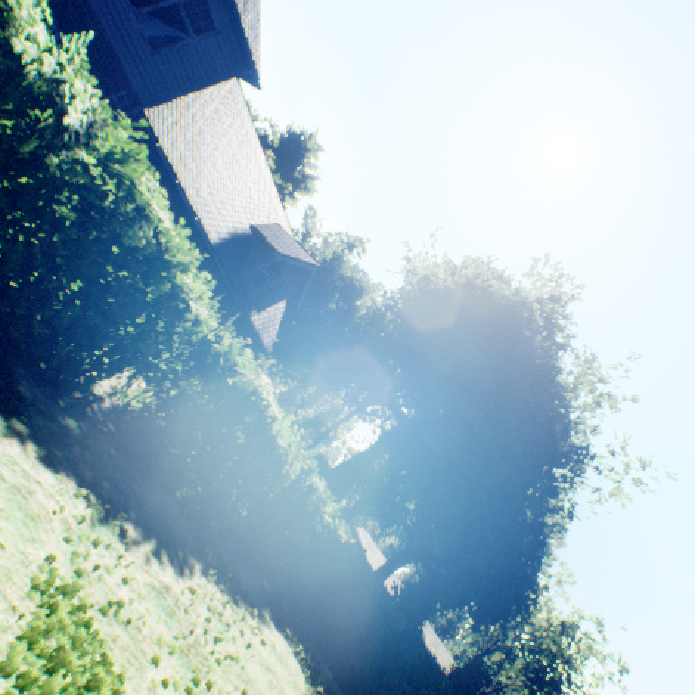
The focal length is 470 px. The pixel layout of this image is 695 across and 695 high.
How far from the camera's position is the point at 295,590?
44.0 feet

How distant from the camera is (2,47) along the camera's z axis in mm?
4497

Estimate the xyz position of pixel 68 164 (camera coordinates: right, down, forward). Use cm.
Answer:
(-286, -191, 521)

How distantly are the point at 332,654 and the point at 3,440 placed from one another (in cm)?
1369

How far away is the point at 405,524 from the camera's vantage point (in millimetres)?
57582

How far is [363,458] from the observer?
47.3 m

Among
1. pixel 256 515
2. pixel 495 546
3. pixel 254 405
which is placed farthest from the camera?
pixel 495 546

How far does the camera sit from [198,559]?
25.9 ft

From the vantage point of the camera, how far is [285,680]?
27.7ft

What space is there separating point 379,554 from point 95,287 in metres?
69.0

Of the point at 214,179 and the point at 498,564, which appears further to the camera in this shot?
the point at 498,564

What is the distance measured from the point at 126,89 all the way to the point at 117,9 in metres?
1.81

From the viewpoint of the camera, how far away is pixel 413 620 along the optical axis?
74.0 ft

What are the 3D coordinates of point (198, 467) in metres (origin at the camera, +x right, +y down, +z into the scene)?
(-2.54, 2.08, 8.63)

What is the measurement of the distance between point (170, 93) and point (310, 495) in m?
11.8

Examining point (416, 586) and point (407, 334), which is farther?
point (407, 334)

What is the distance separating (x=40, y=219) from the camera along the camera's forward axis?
538 cm

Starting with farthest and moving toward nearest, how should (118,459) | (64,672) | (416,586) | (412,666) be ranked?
(416,586) > (412,666) > (118,459) > (64,672)

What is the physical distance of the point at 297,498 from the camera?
449 inches

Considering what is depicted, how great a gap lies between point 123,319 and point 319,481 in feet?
21.2

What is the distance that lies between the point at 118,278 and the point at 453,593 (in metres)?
64.4

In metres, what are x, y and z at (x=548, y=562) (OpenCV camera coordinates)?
(24.08, 25.56, 54.42)

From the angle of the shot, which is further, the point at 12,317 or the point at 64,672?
the point at 12,317
